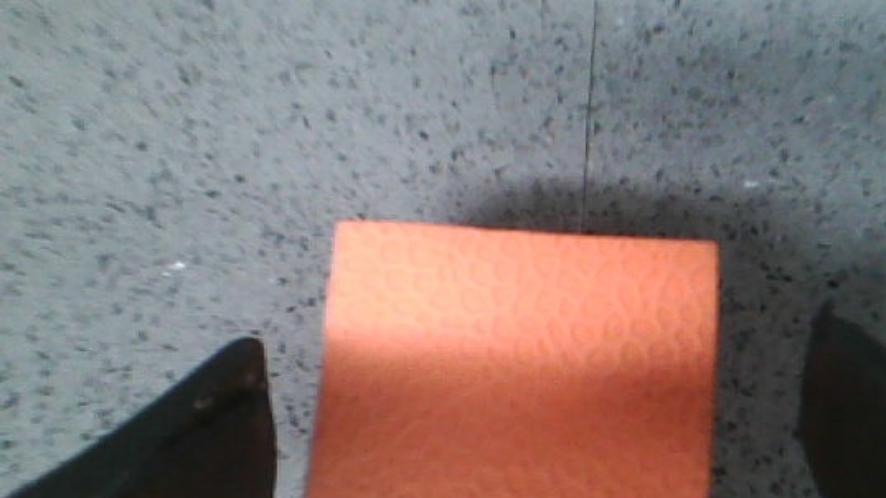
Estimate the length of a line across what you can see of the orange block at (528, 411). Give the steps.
Actual size ≈ 5.5 cm
Edges: (321, 399), (709, 422)
Size in pixels = √((709 - 321)² + (422 - 399)²) = 389 px
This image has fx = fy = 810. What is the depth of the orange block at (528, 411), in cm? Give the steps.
Distance = focal length · actual size / size in pixels = 810 · 5.5 / 389 = 11.5 cm
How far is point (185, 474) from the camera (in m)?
0.088
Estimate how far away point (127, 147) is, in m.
0.199
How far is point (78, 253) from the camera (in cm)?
19.3
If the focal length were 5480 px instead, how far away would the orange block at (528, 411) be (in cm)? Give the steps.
Distance = focal length · actual size / size in pixels = 5480 · 5.5 / 389 = 77.5 cm
